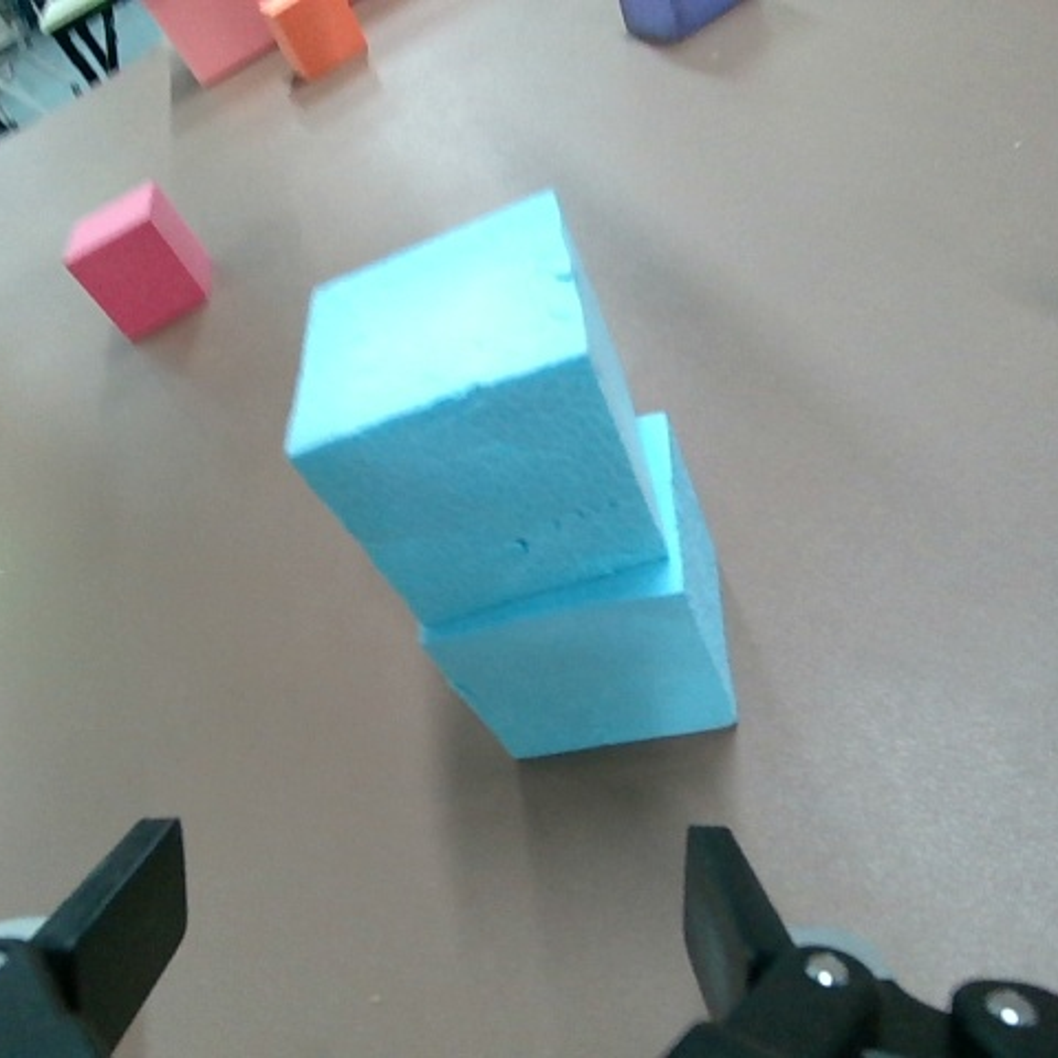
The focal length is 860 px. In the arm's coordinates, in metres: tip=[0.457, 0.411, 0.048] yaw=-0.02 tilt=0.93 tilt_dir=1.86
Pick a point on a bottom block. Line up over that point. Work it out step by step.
Bottom block: at (594, 640)
Spot straight below the gripper: (545, 931)
Gap right in the image ~ 0.032 m
Gap up in the image ~ 0.045 m
Image right, in the arm's axes = (cos(yaw), sin(yaw)) = (cos(-0.02), sin(-0.02)) = (1.000, -0.020)
Image up, in the arm's axes = (-sin(yaw), cos(yaw)) = (0.020, 1.000)
Move = gap right * image right + gap up * image up = 0.032 * (1.000, -0.020) + 0.045 * (0.020, 1.000) = (0.033, 0.044) m
New position = tip + move = (0.457, 0.411) + (0.033, 0.044) = (0.490, 0.455) m
Distance to move = sqrt(0.033**2 + 0.044**2) = 0.055 m
Lined up already (within 0.02 m)? 0.055 >= 0.02, so no
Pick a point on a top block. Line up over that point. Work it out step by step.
Top block: at (461, 408)
Spot straight below the gripper: (545, 931)
Gap right in the image ~ 0.031 m (measured in the arm's xy plane; from this camera angle, the point appears left of the landing spot)
Gap up in the image ~ 0.048 m
Image right, in the arm's axes = (cos(yaw), sin(yaw)) = (cos(-0.02), sin(-0.02)) = (1.000, -0.020)
Image up, in the arm's axes = (-sin(yaw), cos(yaw)) = (0.020, 1.000)
Move = gap right * image right + gap up * image up = 0.031 * (1.000, -0.020) + 0.048 * (0.020, 1.000) = (0.032, 0.047) m
New position = tip + move = (0.457, 0.411) + (0.032, 0.047) = (0.489, 0.458) m
Distance to move = sqrt(0.032**2 + 0.047**2) = 0.057 m
Lined up already (within 0.02 m)? 0.057 >= 0.02, so no
